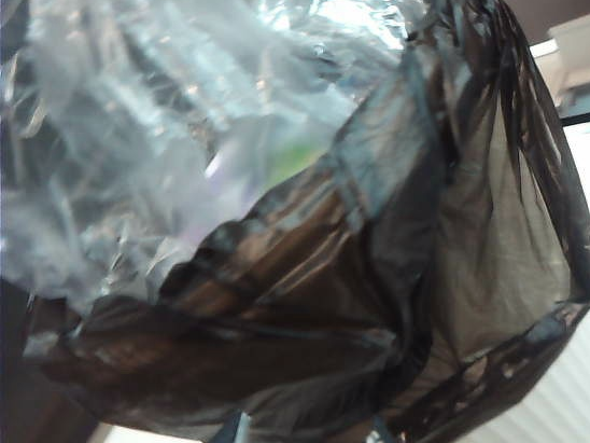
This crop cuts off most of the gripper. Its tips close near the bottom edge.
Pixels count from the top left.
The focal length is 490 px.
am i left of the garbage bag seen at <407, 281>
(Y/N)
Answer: Y
